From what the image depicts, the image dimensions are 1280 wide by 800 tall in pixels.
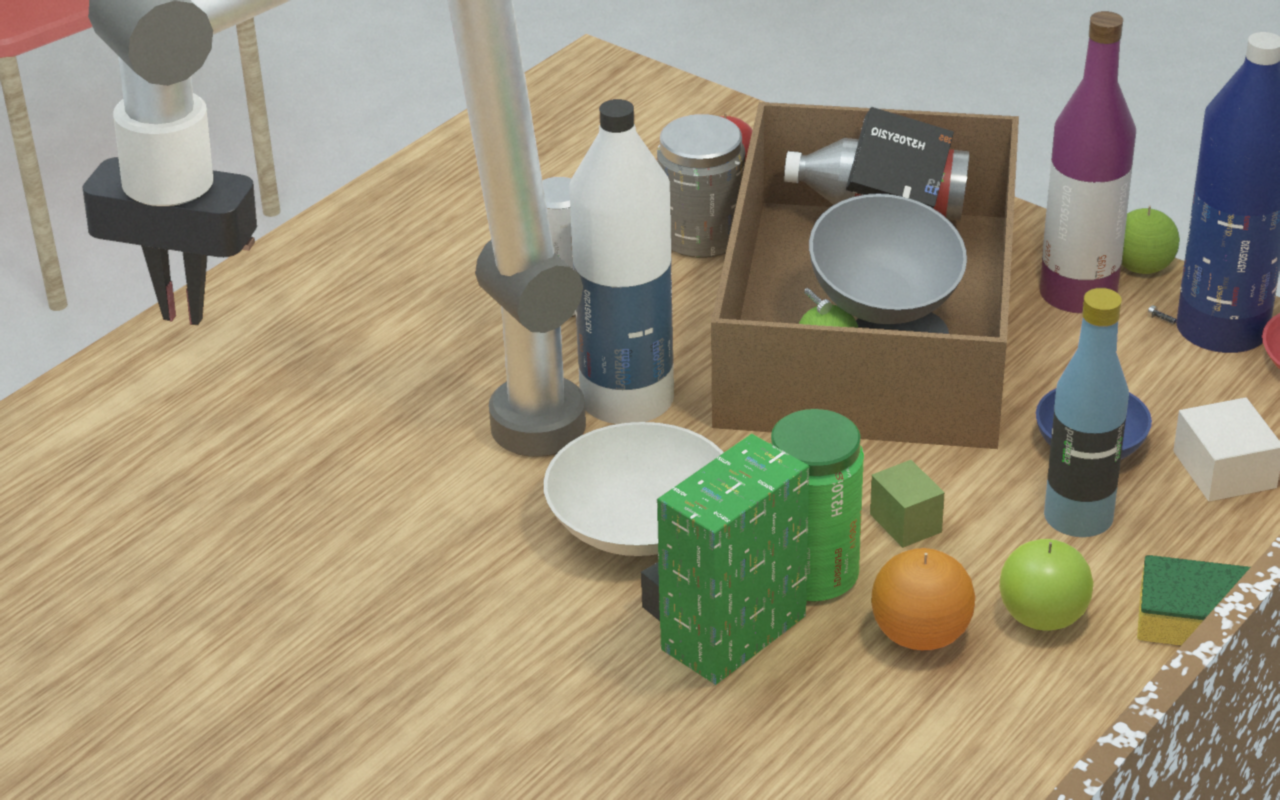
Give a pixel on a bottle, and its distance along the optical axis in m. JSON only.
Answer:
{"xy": [1089, 177], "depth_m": 2.264}

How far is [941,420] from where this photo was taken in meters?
2.19

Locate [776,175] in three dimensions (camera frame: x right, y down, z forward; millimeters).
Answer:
(140, -230, 2498)

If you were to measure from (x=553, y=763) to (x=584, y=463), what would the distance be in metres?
0.34

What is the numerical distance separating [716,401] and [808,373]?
0.302 feet

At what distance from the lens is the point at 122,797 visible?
6.197ft

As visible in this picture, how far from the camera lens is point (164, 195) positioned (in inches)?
72.28

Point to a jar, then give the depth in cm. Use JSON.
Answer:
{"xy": [702, 181], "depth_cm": 238.7}

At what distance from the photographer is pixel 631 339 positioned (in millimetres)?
2181

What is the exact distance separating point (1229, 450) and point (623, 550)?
0.54m

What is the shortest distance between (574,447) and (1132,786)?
82.5 centimetres

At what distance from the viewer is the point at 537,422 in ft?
7.18

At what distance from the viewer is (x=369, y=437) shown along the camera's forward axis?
2.23 m

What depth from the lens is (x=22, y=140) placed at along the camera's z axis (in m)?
3.46

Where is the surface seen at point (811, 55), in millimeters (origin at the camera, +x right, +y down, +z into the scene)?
(295, -592, 4188)

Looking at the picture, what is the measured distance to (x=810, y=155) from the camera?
243.1 cm

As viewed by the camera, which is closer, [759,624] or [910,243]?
[759,624]

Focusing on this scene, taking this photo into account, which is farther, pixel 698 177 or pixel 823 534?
pixel 698 177
